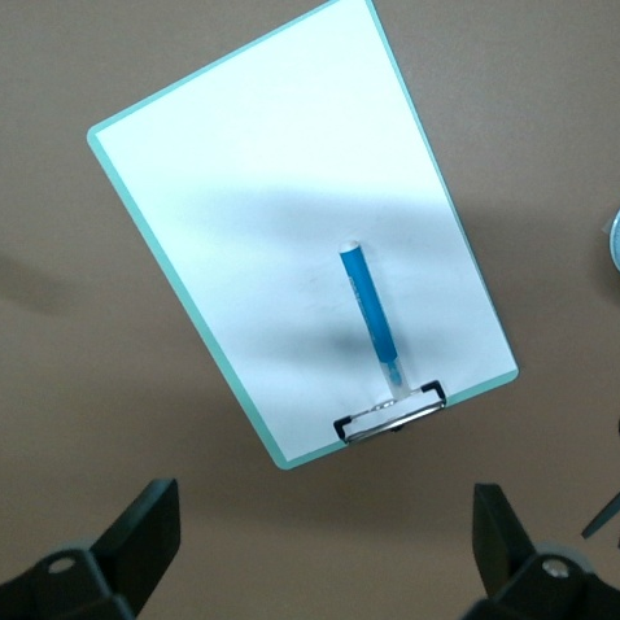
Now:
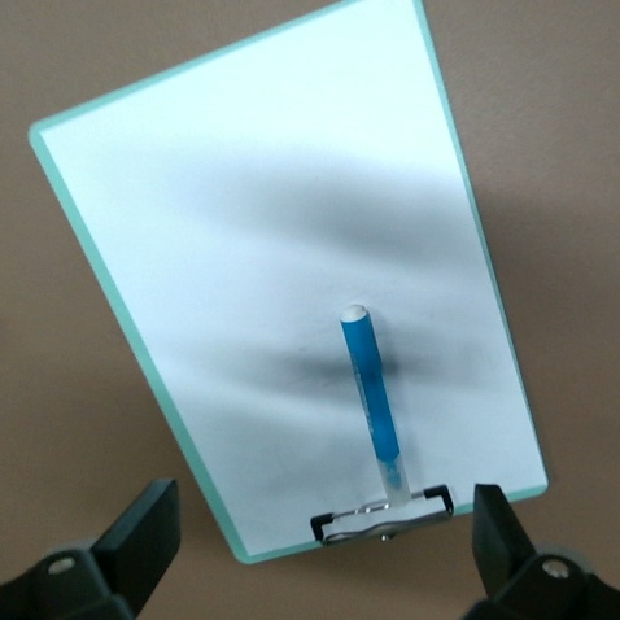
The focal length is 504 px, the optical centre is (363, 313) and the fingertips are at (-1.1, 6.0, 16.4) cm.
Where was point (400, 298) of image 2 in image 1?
[383, 231]
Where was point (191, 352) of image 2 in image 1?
[228, 294]
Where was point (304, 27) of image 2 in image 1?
[287, 32]
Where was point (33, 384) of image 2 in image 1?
[102, 339]
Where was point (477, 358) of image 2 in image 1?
[449, 272]
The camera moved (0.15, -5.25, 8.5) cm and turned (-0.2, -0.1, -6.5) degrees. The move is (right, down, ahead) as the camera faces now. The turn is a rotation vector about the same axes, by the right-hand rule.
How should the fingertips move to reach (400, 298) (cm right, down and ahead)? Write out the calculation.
Same point in image 1: (383, 231)
Lens distortion: small
Without the rotation = (383, 231) rotated by (0.2, 0.1, 6.5) degrees = (393, 232)
Shift in y = 232 - 298 = -66 px
Pixels from centre = 232 - 313 = -81 px
Depth = (focal length * move down - pixels from centre * move ahead) / shift = (504 * (-5.25) - (-81) * 8.5) / (-66) = (-2646 - (-688.5)) / (-66) = -1957.5 / (-66) = 29.7 cm
Right of the camera = (x - centre x) * depth / focal length = (400 - 363) * 29.7 / 504 = 2.2 cm
Down from the camera = (y - centre y) * depth / focal length = (298 - 313) * 29.7 / 504 = -0.9 cm
Offset = (right, down, depth) - fingertips = (2.2, -0.9, 29.7) - (-1.1, 6.0, 16.4) = (3.3, -6.9, 13.3) cm
Would closing now pinch that exact spot? no
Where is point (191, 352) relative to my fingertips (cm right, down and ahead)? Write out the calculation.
Same point in image 1: (228, 294)
Lens distortion: small
Without the rotation = (228, 294) rotated by (0.2, 0.1, 6.5) degrees = (232, 277)
Shift in y = 277 - 352 = -75 px
Pixels from centre = 277 - 313 = -36 px
Depth = (focal length * move down - pixels from centre * move ahead) / shift = (504 * (-5.25) - (-36) * 8.5) / (-75) = (-2646 - (-306)) / (-75) = -2340 / (-75) = 31.2 cm
Right of the camera = (x - centre x) * depth / focal length = (191 - 363) * 31.2 / 504 = -10.6 cm
Down from the camera = (y - centre y) * depth / focal length = (352 - 313) * 31.2 / 504 = 2.4 cm
Offset = (right, down, depth) - fingertips = (-10.6, 2.4, 31.2) - (-1.1, 6.0, 16.4) = (-9.5, -3.6, 14.8) cm
Would closing now pinch that exact spot? no
